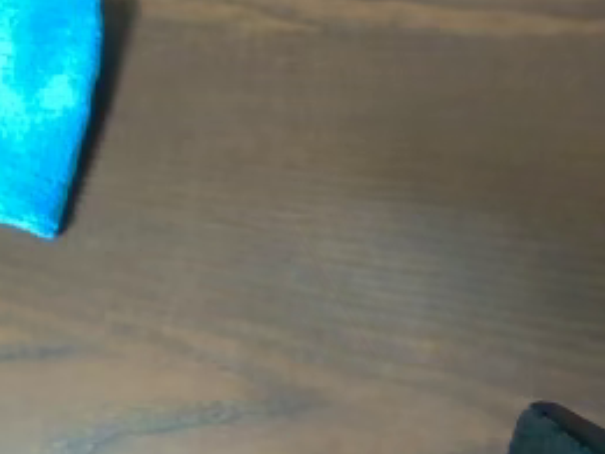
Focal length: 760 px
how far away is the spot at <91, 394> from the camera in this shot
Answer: Approximately 32.7 cm.
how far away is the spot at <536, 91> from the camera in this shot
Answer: Approximately 36.4 cm.
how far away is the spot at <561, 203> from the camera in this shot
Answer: Approximately 34.5 cm.
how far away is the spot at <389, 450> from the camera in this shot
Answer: Approximately 31.3 cm.
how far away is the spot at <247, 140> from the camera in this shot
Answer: Approximately 36.7 cm.
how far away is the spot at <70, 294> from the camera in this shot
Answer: Approximately 34.4 cm.
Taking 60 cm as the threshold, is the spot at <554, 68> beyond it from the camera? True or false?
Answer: False.
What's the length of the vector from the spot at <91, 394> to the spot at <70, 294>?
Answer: I get 4.8 cm.
